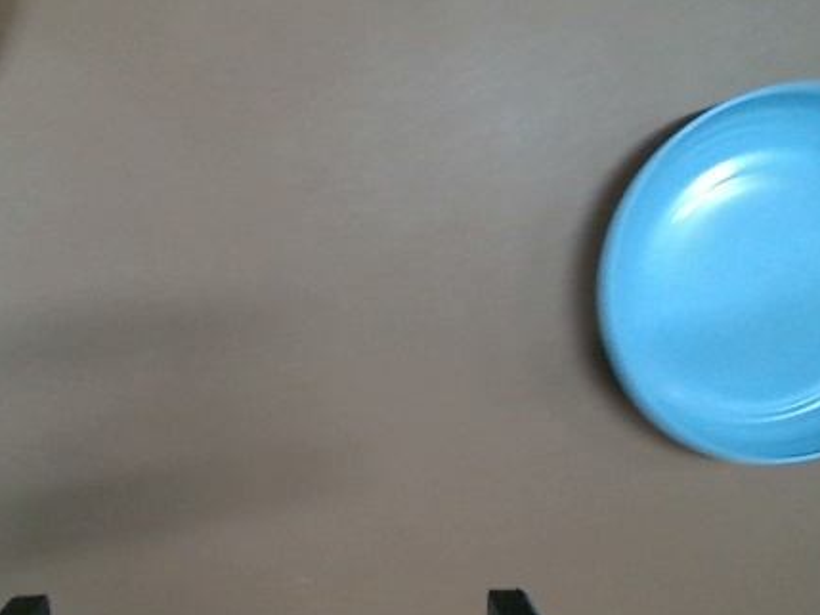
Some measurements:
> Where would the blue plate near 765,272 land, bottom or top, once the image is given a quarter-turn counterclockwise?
Top
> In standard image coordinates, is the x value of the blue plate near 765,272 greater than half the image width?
Yes
